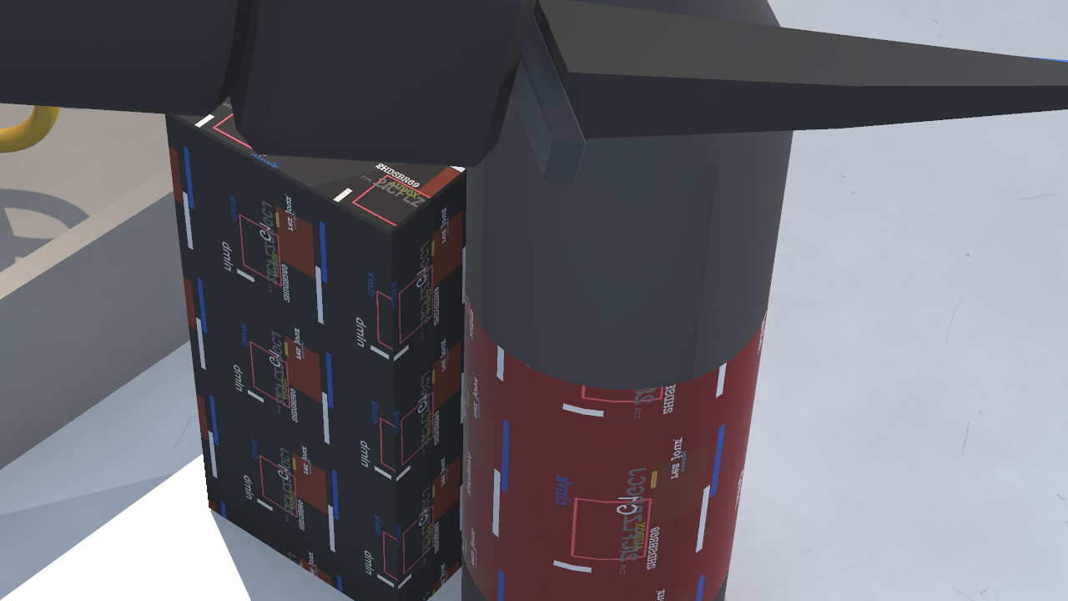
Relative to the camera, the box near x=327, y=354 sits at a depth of 65.1 centimeters.
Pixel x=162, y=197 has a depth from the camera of 76.1 centimeters.
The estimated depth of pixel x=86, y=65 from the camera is 36.8 centimeters.
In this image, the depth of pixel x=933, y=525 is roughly 76.0 centimeters.
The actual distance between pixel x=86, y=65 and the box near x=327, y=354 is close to 28.9 centimeters.
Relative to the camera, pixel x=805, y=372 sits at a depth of 81.4 centimeters.
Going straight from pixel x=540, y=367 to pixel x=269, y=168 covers 9.9 centimeters.
